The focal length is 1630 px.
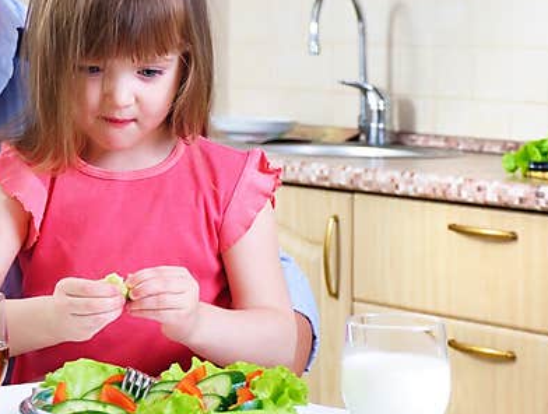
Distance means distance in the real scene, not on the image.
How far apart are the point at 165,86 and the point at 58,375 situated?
48cm

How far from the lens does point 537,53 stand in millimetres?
3612

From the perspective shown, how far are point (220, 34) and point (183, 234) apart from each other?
2.67 m

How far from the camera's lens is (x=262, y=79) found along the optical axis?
14.0 ft

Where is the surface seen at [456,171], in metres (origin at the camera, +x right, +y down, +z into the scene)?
(0.34, -0.07, 3.09)

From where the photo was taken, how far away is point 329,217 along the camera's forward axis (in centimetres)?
319

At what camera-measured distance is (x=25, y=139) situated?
1.72 metres

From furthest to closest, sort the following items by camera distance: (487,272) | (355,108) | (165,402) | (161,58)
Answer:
(355,108) → (487,272) → (161,58) → (165,402)

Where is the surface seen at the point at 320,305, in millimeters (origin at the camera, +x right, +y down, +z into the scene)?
(92, 195, 3250)

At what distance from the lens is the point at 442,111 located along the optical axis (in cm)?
381

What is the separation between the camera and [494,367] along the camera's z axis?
2.96 meters

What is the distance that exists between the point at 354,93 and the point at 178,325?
2.63 m

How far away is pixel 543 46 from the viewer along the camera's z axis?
3.60 m

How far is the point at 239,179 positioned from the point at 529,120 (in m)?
1.95

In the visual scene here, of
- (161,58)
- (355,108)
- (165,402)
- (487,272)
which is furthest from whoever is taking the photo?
(355,108)

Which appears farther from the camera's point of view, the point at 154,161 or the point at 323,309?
the point at 323,309

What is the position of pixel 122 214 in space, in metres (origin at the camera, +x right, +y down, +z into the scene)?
(-0.16, 0.01, 1.76)

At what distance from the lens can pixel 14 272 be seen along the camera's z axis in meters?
1.79

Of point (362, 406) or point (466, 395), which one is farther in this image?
point (466, 395)

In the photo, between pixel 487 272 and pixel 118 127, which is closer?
pixel 118 127

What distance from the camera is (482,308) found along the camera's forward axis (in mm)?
2959

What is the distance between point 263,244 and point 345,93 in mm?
2326

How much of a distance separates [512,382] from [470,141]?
0.92 metres
